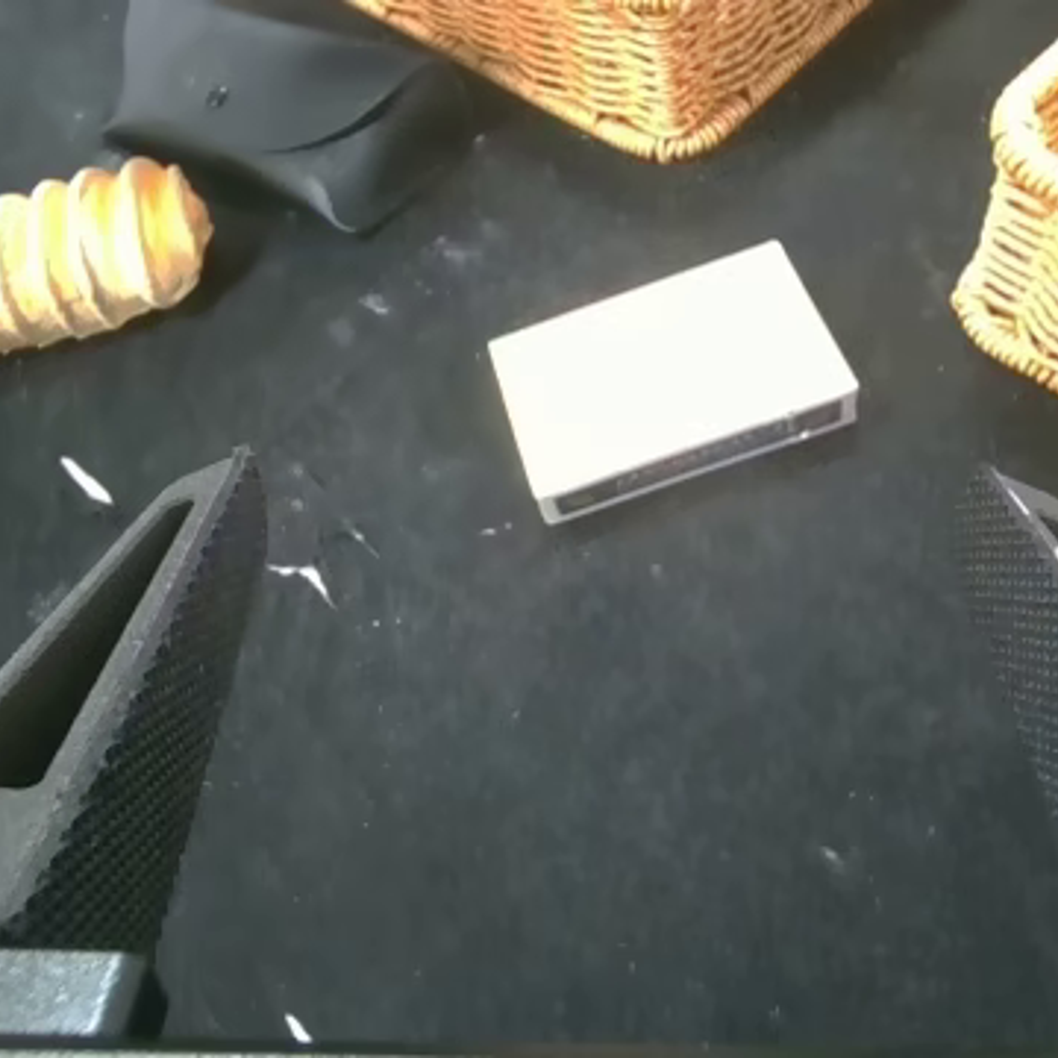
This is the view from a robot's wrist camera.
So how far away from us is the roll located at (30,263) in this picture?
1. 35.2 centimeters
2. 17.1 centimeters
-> 1.
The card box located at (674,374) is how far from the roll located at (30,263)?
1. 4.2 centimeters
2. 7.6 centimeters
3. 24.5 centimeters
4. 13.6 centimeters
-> 3.
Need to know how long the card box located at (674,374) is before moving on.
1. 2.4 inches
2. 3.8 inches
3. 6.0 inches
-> 2.
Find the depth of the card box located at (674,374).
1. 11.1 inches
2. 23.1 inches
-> 1.
